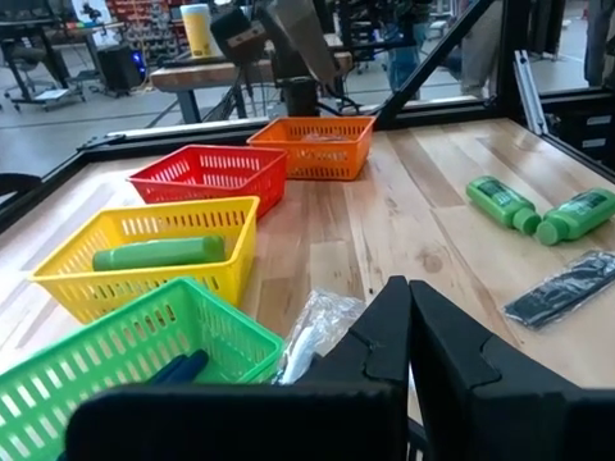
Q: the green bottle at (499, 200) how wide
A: ~42 mm
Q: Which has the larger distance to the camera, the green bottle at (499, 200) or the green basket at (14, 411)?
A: the green bottle
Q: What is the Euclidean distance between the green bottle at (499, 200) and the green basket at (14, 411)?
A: ~470 mm
